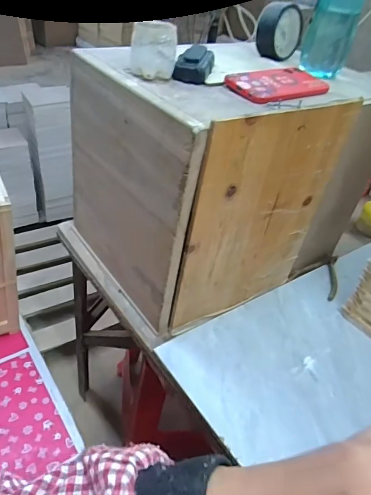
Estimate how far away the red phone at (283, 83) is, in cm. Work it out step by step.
Edges: (235, 93), (326, 81)
Physical size across the line of sight ≈ 13.7 cm
Size in pixels = √((326 − 235)² + (93 − 81)²) = 92 px
Focal length ≈ 390 px
Distance from the camera = focal length × physical size / size in pixels = 390 × 13.7 / 92 = 58.1 cm
